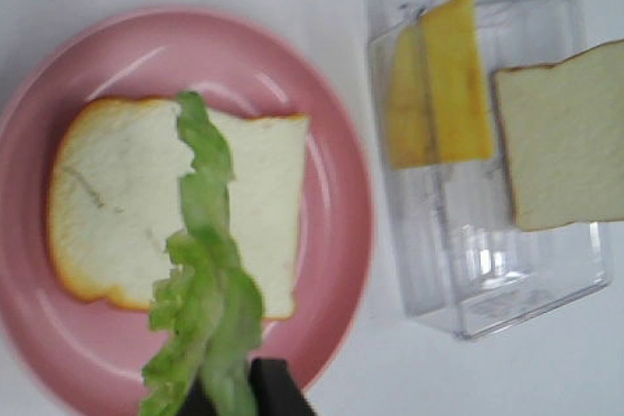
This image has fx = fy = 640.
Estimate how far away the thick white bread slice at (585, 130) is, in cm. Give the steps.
Real span ≈ 10.1 cm
Edge pixels: (575, 56), (598, 220)
Span in the image = sqrt((598 - 575)^2 + (220 - 56)^2) = 166 px
Distance from the camera = focal length * real span / span in the image = 640 * 10.1 / 166 = 38.9 cm
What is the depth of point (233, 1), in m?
0.354
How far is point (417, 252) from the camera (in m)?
0.412
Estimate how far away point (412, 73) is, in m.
0.361
